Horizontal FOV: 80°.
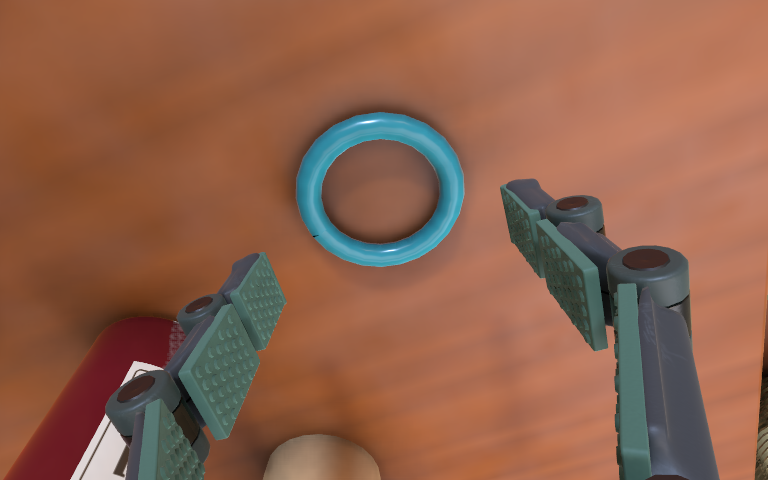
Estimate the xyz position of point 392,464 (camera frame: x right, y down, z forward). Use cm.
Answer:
(0.6, 16.8, 34.6)

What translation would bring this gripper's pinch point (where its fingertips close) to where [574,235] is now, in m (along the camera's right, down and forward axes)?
(0.049, -0.010, -0.048)

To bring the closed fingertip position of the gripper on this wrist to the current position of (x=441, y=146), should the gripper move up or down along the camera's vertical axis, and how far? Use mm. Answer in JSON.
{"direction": "up", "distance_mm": 49}

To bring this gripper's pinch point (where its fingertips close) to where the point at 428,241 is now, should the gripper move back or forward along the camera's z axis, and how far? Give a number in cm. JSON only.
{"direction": "forward", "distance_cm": 5.7}

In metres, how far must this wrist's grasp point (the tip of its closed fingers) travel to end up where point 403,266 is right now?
0.080

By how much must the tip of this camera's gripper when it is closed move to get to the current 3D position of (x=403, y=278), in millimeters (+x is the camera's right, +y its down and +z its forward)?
(9, 13, 83)

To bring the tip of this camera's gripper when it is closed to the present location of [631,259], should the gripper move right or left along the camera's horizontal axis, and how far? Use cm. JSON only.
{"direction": "right", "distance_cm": 5.3}

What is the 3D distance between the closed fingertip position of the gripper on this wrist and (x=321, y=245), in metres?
0.077

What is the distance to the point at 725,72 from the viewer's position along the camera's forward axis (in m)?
0.202

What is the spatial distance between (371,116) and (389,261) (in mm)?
73

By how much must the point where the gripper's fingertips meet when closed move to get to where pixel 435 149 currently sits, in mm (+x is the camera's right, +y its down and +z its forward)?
(21, -48, 32)

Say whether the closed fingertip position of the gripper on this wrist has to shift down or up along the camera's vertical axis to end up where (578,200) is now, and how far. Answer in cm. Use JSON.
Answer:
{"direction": "up", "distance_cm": 2.0}

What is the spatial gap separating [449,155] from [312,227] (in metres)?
0.072

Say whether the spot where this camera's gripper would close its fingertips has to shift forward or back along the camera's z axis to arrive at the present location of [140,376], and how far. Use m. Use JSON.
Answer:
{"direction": "back", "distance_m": 0.050}

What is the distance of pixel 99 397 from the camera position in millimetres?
208

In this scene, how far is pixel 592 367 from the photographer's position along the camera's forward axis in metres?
0.300

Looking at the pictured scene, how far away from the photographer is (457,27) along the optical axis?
18.7cm

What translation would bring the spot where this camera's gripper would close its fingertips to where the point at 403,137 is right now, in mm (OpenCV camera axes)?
(7, -52, 28)

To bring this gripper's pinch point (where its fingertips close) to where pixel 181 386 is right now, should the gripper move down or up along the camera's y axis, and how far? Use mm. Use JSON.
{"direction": "down", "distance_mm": 31}

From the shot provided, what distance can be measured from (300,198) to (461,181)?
0.244 ft
